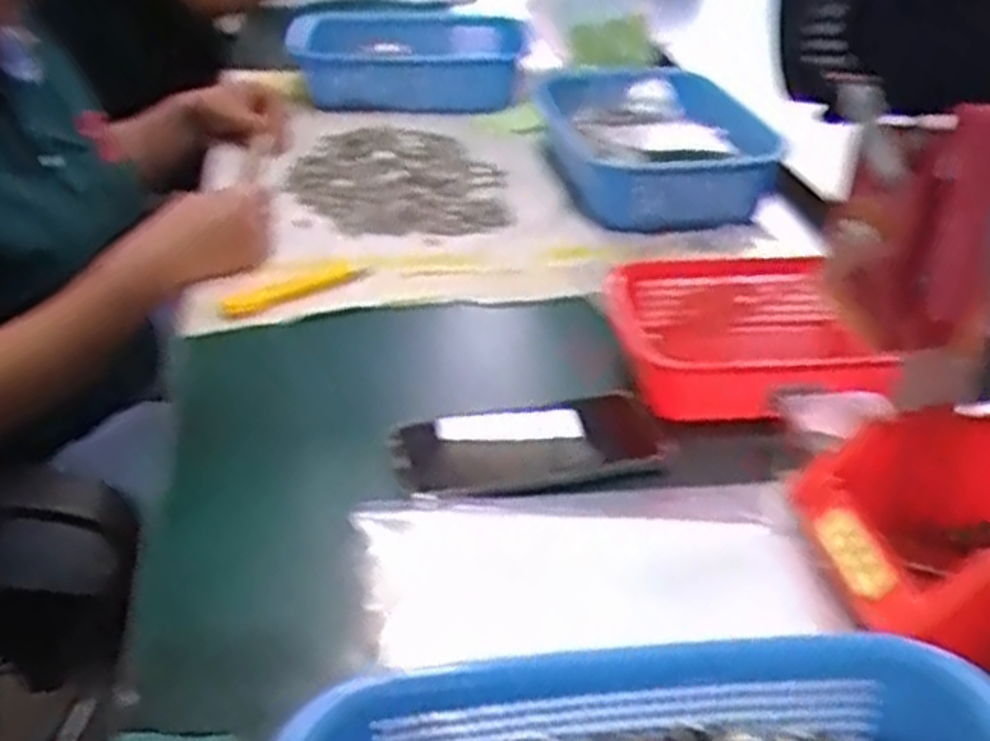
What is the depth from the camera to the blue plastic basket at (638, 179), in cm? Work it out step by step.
Opposite edges: (549, 152), (784, 146)
Real size parallel to the image plane: about 23.6 cm
Size in pixels = sqrt((784 - 549)^2 + (152 - 146)^2) = 235 px
Focal length: about 1020 px
Depth = focal length * real size / size in pixels = 1020 * 23.6 / 235 = 102.4 cm
